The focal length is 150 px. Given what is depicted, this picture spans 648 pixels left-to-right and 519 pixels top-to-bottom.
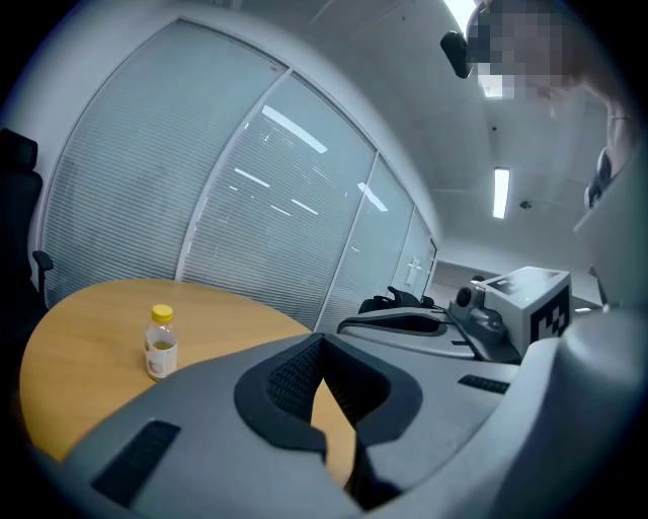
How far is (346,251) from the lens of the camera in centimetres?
136.0

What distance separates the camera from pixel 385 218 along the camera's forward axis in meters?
1.61

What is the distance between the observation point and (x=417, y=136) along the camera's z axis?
1.73 metres

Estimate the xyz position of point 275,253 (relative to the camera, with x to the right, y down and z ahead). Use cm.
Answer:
(-32.3, -3.4, 99.0)

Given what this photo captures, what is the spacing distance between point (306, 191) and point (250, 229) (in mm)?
459

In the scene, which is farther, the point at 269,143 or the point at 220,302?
the point at 269,143

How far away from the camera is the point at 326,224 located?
117.4 cm

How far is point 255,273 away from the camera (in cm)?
93.6

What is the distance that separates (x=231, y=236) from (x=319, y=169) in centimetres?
75.7

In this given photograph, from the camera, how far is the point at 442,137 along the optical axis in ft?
5.23

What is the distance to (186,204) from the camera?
24.07 inches

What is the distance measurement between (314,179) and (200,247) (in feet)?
2.79

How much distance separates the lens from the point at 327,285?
1.32 meters

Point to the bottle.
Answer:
(158,343)

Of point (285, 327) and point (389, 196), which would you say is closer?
point (285, 327)

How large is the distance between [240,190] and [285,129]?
0.50 meters

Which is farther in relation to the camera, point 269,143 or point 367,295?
point 367,295

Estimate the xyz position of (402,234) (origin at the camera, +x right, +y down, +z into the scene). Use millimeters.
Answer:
(1055, -329, 1923)
